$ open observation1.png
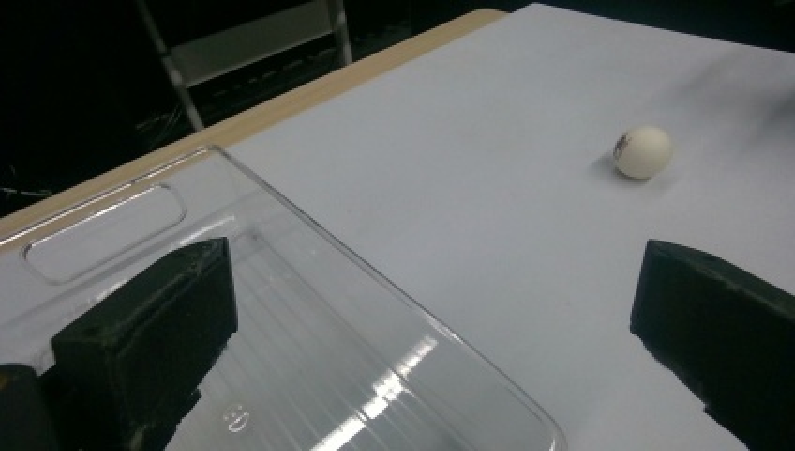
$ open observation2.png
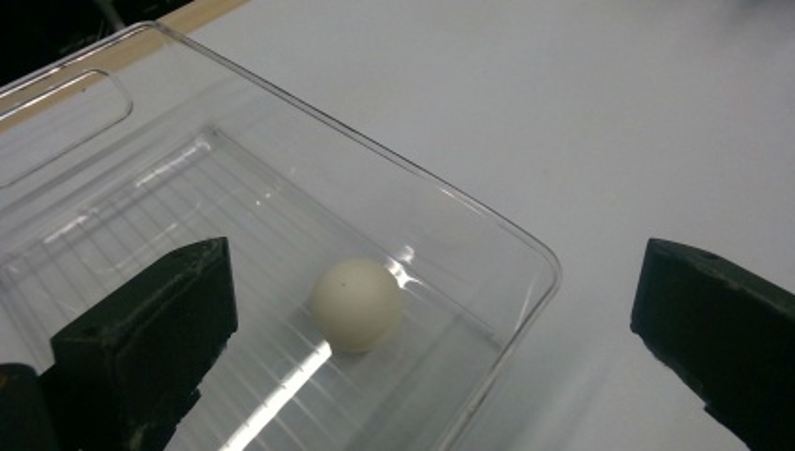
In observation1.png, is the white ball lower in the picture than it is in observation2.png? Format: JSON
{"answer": "no"}
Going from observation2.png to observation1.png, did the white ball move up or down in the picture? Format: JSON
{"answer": "up"}
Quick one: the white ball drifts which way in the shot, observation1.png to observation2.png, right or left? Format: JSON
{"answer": "left"}
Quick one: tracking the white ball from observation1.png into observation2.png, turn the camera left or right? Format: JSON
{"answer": "left"}
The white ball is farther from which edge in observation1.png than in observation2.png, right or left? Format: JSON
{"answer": "left"}
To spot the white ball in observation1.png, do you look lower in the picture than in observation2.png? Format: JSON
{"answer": "no"}
